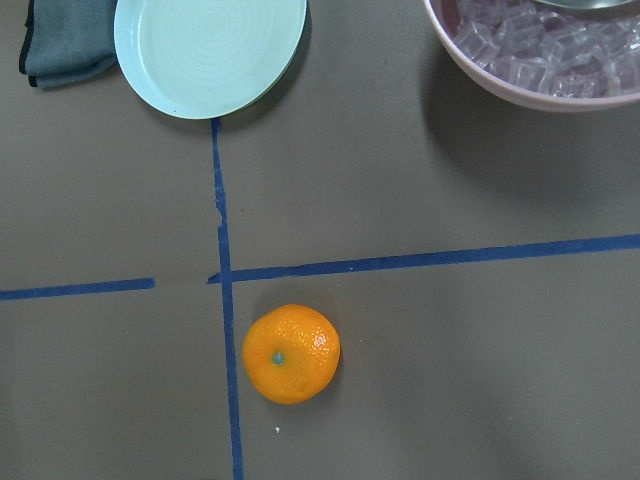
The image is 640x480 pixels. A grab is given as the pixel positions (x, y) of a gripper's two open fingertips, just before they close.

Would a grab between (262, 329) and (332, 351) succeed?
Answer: No

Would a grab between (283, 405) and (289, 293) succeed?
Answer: Yes

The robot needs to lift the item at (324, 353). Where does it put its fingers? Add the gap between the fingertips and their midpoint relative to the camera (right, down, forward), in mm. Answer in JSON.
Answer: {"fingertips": [[266, 302], [324, 402]], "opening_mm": 90, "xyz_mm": [-21, 90, 367]}

